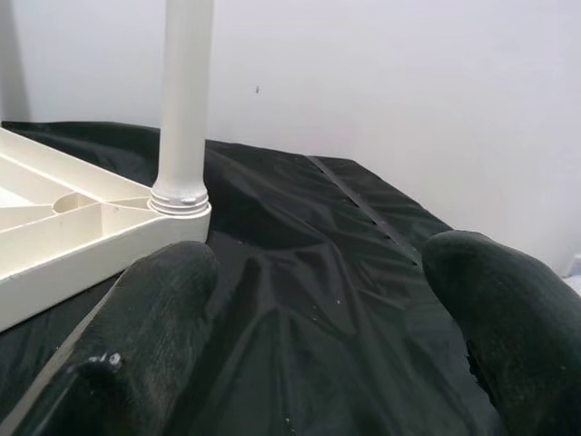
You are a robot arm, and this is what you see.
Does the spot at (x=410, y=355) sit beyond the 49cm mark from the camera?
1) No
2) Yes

1)

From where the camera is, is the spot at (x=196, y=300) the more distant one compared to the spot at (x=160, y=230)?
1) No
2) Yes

1)

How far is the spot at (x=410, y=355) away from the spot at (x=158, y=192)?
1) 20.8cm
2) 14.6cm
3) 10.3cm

1)

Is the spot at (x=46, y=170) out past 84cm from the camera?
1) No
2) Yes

1)

